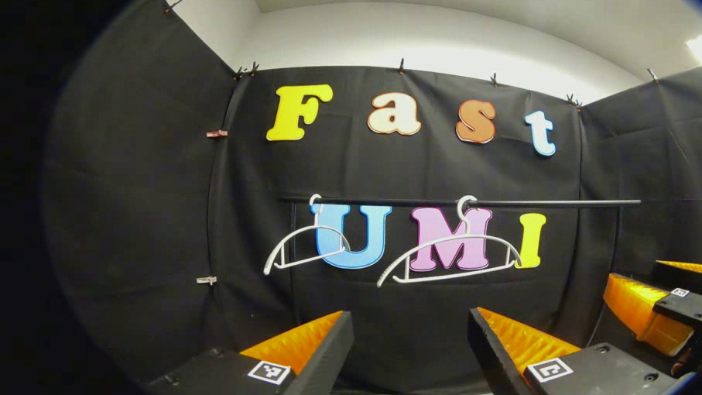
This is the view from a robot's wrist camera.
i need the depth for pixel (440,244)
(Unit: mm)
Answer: It's 954 mm away.
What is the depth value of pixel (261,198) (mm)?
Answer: Looks like 1060 mm.
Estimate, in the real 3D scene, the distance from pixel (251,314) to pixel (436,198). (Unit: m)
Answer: I'd say 1.075 m.
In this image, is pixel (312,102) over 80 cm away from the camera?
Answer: yes
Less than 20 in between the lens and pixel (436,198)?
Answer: no
